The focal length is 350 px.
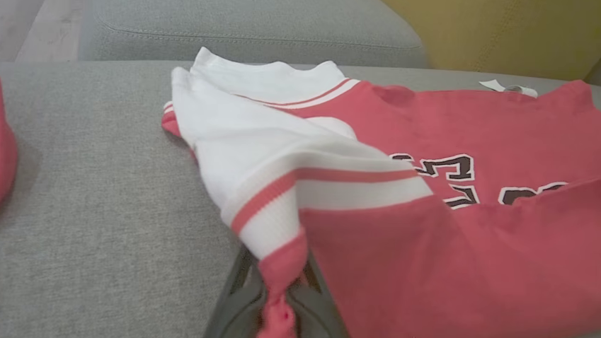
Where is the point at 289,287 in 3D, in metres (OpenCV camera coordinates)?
(-0.003, 0.028, 0.080)

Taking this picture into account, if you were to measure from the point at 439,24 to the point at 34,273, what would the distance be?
2.359ft

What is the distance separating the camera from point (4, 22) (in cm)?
111.5

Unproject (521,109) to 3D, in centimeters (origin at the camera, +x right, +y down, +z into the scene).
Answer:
(20.6, -5.4, 34.3)

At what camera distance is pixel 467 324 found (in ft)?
0.46

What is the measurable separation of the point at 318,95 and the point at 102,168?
0.557 feet

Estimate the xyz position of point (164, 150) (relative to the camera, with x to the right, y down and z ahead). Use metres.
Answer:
(-0.082, -0.011, 0.206)

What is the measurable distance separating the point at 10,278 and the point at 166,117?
0.412 ft

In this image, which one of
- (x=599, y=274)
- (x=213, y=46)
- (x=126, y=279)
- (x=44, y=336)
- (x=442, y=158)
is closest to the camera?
(x=44, y=336)

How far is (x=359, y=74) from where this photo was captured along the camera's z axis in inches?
14.71

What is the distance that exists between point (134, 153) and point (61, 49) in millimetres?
1120

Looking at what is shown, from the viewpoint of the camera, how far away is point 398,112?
0.28m

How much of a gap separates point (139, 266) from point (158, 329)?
0.03 meters

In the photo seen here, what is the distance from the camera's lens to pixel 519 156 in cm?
27.2

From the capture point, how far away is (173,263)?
14.8 cm

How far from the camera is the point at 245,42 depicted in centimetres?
50.1

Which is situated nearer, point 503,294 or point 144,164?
point 503,294

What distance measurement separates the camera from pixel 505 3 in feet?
1.90

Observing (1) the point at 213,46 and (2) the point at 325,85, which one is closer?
(2) the point at 325,85

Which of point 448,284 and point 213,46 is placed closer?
point 448,284

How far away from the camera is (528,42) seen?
0.61 meters

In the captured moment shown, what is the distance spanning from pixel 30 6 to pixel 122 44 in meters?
1.19

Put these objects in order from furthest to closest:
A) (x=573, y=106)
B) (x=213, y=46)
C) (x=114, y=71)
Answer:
(x=213, y=46) > (x=573, y=106) > (x=114, y=71)
